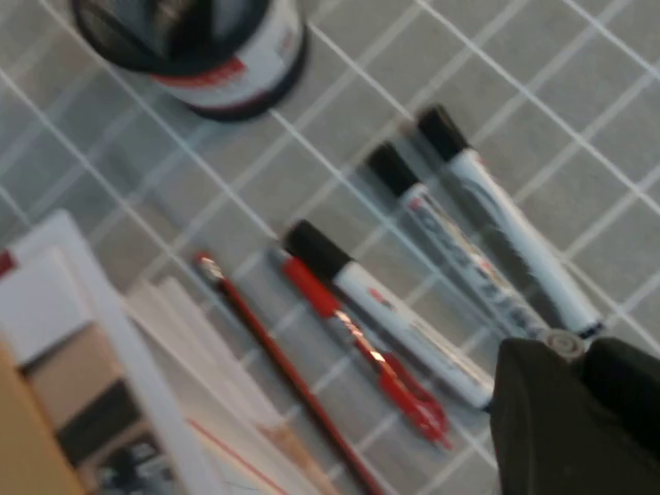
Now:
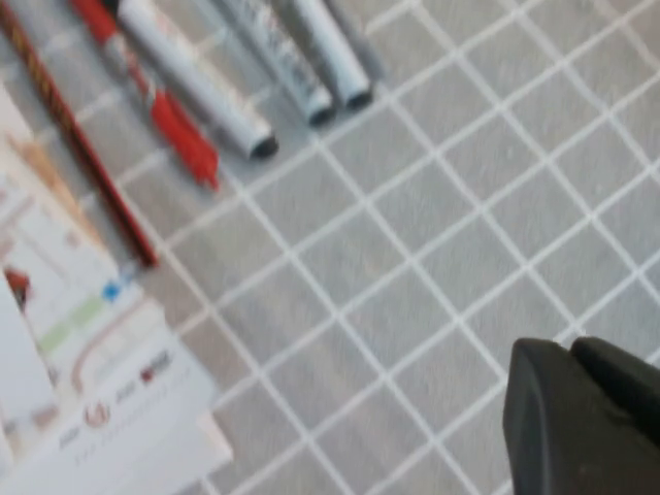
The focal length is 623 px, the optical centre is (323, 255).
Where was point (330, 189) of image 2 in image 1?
hidden
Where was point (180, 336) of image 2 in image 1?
out of view
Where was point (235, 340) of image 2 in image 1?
out of view
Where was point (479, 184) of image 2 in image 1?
out of view
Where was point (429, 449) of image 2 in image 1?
out of view
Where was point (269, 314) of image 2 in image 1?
out of view
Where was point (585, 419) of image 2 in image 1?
on the gripper
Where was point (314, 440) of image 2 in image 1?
out of view
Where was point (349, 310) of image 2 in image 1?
out of view
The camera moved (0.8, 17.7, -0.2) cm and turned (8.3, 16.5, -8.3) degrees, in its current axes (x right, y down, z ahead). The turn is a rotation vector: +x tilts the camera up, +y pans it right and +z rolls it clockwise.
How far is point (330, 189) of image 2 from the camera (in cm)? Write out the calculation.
In image 1: hidden, so can't triangulate
Depth by eye ≈ 31.8 cm
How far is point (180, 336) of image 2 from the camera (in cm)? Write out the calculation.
In image 1: out of view, so can't triangulate
Depth by eye ≈ 29.3 cm
